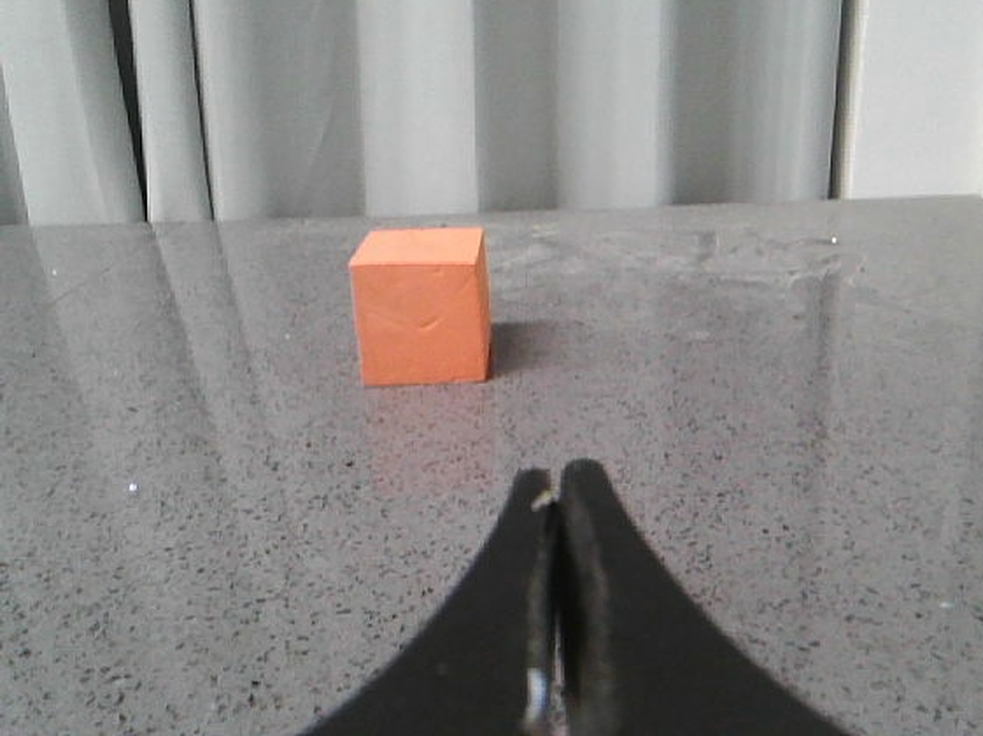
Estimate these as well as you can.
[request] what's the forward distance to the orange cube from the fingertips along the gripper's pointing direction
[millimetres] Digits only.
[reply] 281
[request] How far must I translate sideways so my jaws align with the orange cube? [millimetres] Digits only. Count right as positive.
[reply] -69
